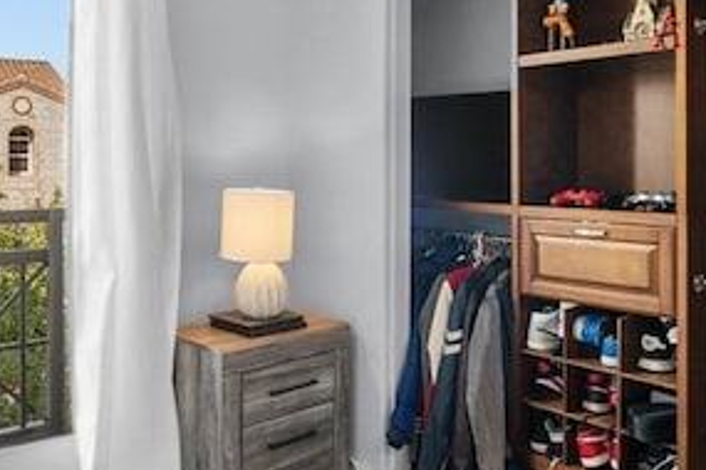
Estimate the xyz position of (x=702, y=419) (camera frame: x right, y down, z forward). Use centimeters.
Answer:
(107, 55, 251)

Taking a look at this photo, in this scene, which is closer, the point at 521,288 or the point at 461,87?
the point at 521,288

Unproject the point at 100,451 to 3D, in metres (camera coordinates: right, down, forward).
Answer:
(-0.80, 0.68, 2.49)

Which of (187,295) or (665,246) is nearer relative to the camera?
(665,246)

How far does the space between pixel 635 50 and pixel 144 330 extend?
1830 millimetres

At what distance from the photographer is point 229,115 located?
2980 millimetres

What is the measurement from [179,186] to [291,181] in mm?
646

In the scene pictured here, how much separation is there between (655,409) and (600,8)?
4.83 ft

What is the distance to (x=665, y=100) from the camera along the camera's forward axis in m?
2.79

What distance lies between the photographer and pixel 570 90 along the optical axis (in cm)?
300

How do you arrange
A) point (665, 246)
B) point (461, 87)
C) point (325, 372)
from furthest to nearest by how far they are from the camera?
point (461, 87) > point (325, 372) > point (665, 246)

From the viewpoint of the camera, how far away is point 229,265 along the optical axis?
10.1ft

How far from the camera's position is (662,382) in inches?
99.3

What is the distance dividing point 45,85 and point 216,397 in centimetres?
120

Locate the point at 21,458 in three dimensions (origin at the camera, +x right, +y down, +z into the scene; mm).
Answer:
(-1103, 732, 2592)

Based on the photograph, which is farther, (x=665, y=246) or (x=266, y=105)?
(x=266, y=105)

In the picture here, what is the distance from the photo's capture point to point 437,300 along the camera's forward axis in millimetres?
2939

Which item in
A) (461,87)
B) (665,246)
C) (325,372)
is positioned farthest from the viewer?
(461,87)

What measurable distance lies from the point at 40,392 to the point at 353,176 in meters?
1.34

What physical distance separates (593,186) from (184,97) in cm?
161

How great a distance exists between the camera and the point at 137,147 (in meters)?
2.52

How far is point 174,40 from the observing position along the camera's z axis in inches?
110

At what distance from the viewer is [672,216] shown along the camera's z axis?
7.97ft
